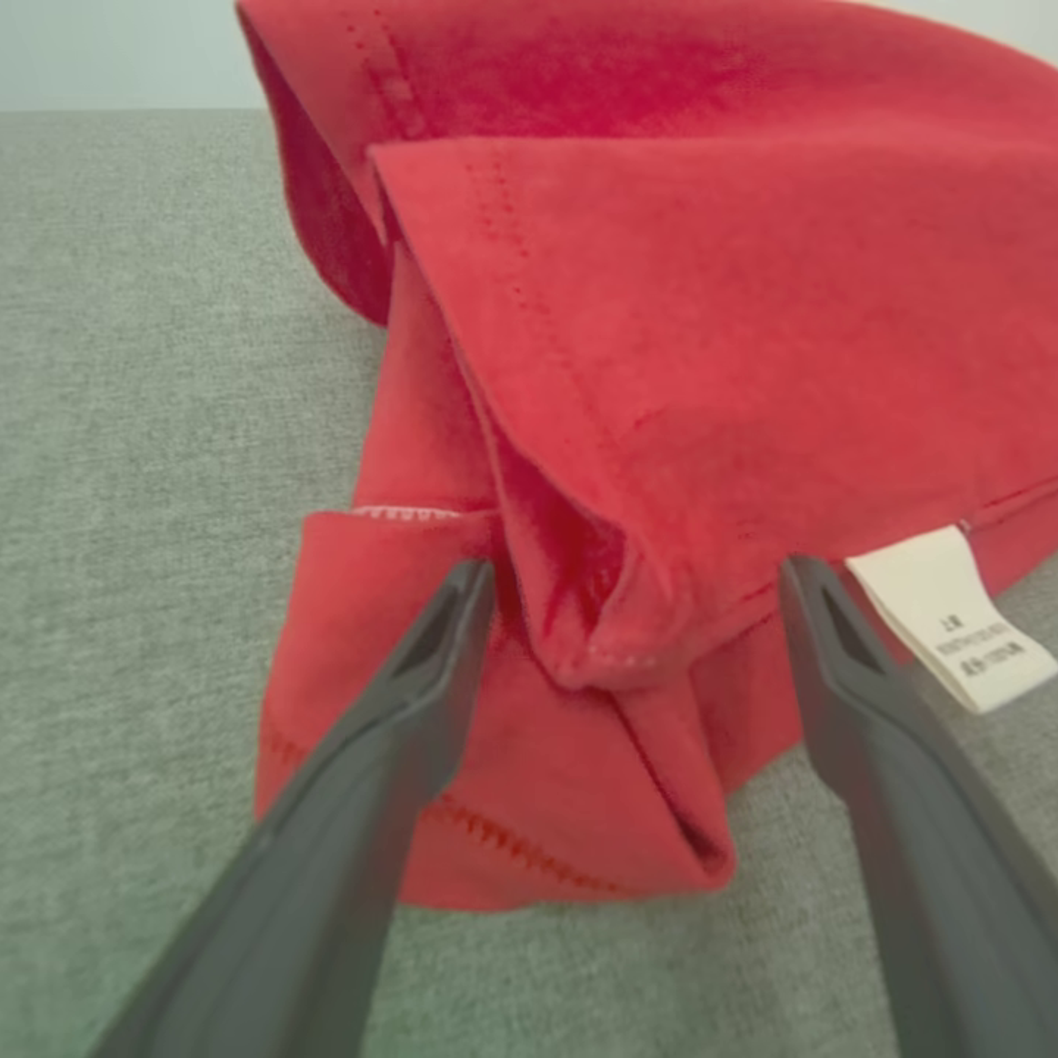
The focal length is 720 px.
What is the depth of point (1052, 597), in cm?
16.4
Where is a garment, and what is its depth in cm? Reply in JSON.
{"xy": [820, 299], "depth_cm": 12.6}
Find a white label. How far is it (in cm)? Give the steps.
Location: (989, 663)
Edges: (898, 542), (1013, 698)
Apparent size = √((1013 − 898)² + (698 − 542)²) = 194 px
True size ≈ 3.2 cm
Distance = focal length × true size / apparent size = 720 × 3.2 / 194 = 11.9 cm
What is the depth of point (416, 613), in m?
0.101
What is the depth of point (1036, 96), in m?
0.153
